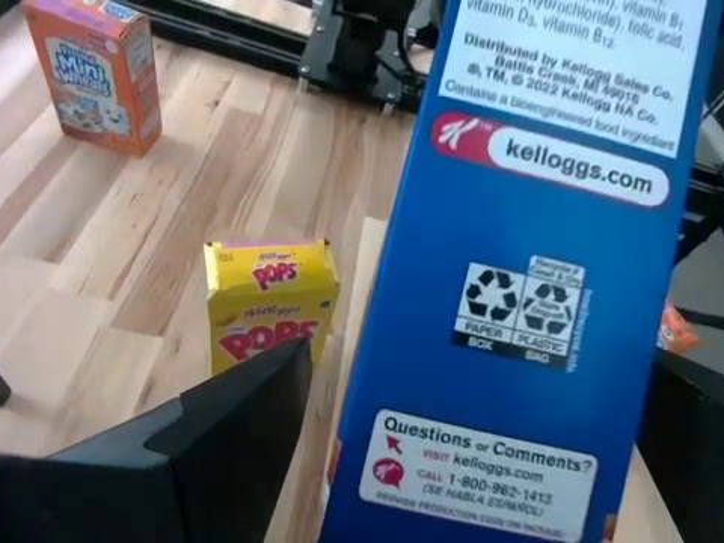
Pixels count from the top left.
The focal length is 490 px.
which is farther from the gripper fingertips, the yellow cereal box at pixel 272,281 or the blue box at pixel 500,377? yellow cereal box
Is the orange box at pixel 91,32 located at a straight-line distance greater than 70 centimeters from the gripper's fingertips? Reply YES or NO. NO
